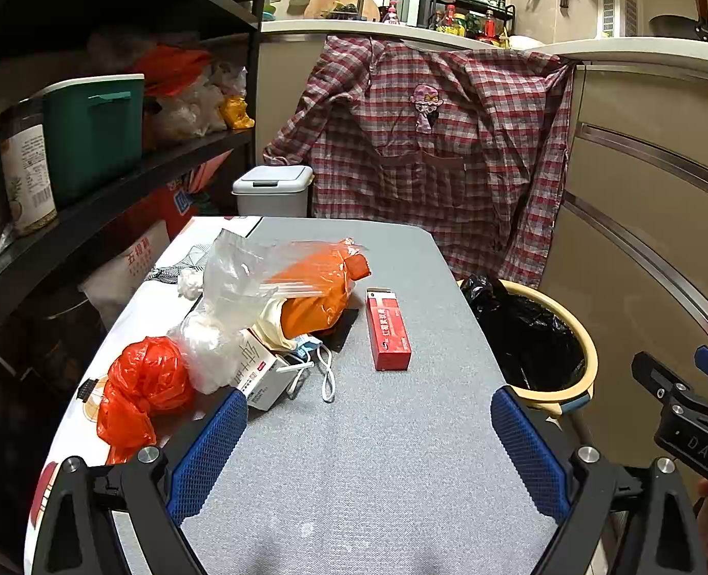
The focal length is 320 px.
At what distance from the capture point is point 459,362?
328 mm

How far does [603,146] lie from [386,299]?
0.56 meters

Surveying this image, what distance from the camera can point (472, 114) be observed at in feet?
2.36

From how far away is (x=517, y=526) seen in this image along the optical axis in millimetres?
170

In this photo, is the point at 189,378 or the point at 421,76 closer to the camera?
the point at 189,378

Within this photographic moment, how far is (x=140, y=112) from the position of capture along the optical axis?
0.37 meters

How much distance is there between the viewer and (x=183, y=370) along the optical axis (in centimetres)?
22.2

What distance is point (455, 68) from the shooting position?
68.7 centimetres

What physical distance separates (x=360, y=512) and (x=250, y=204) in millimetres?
753

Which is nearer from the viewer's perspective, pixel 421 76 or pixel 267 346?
pixel 267 346

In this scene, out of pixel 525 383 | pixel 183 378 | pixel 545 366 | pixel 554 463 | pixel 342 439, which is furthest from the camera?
pixel 525 383

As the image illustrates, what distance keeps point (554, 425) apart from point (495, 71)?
2.869ft

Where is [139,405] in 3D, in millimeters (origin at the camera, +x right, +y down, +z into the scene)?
(-169, 89, 191)

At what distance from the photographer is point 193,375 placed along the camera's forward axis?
0.23 m

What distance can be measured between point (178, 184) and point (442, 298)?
0.62 m

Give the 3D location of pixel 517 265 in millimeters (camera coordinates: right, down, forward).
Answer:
(421, -61, 739)

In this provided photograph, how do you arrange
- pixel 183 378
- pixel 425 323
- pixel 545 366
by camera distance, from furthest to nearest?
pixel 545 366
pixel 425 323
pixel 183 378

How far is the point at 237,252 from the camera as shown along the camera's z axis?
0.23 m

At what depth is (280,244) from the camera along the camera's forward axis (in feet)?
1.73

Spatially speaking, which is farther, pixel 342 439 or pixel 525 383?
pixel 525 383

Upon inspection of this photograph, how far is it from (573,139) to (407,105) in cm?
50.0

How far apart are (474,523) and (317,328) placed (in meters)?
0.23

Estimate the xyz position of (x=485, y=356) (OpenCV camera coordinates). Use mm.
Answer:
(152, 79, 337)
